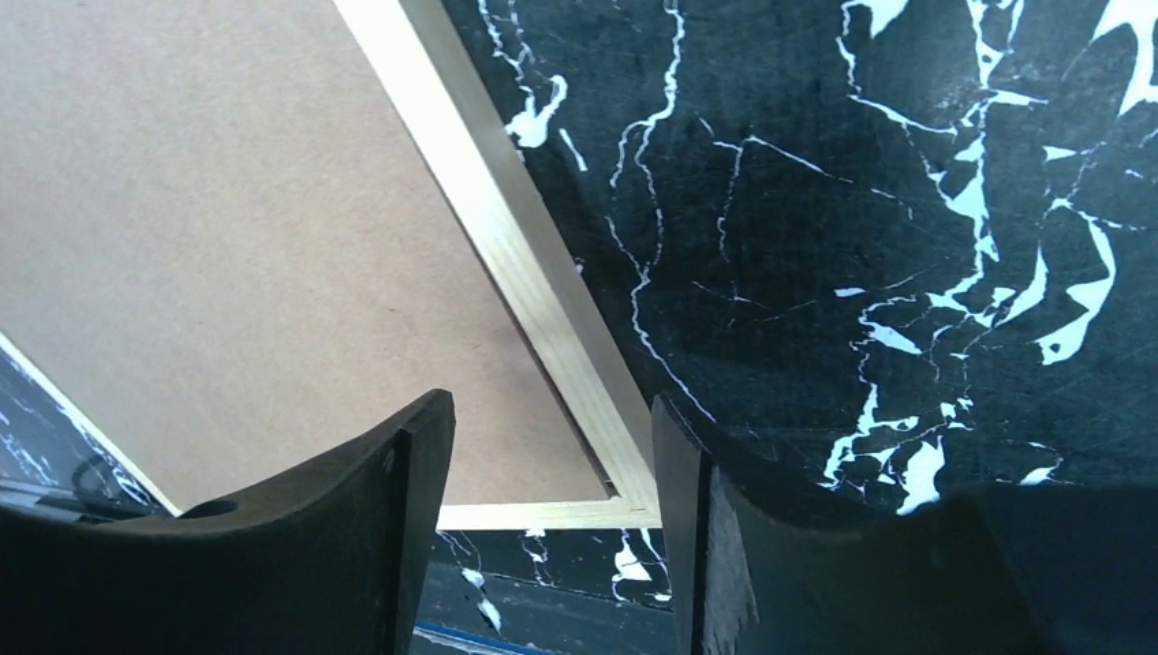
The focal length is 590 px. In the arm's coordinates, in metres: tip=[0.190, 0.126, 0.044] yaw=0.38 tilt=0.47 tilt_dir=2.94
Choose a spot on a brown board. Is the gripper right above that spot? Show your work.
Brown board: pixel (247, 292)
Where the gripper would land: (583, 352)
Gap right in the picture ≈ -0.126 m
Gap up in the picture ≈ -0.009 m (measured parallel to the ground, though from here the point appears above the landing spot)
Picture right, in the arm's axes = (cos(yaw), sin(yaw)) = (cos(0.38), sin(0.38)) = (0.929, 0.371)
Picture up, in the arm's axes = (-sin(yaw), cos(yaw)) = (-0.371, 0.929)
Move = gap right * picture right + gap up * picture up = -0.126 * (0.929, 0.371) + (-0.009) * (-0.371, 0.929) = (-0.114, -0.055) m
New position = tip + move = (0.190, 0.126) + (-0.114, -0.055) = (0.076, 0.071) m
Distance to move = sqrt((-0.114)^2 + (-0.055)^2) = 0.127 m
Lined up (within 0.02 m)? 0.127 >= 0.02, so no
